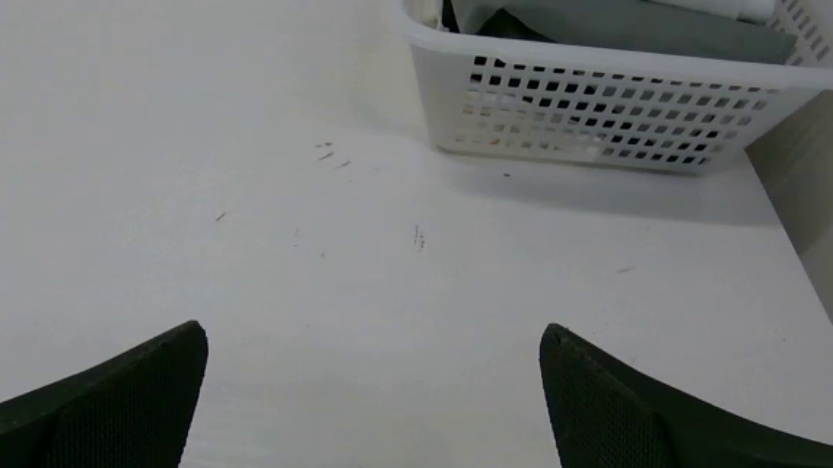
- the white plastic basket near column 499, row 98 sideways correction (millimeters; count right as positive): 63
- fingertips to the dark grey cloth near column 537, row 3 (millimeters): 230
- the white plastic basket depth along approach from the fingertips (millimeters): 194
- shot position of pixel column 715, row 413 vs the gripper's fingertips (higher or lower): lower
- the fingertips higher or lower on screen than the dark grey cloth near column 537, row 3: lower
